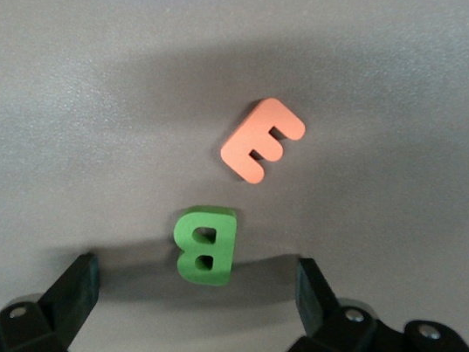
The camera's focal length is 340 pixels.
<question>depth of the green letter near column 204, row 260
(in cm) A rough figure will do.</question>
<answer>The green letter near column 204, row 260 sits about 15 cm away.</answer>
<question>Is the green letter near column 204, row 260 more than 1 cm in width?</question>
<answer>yes</answer>
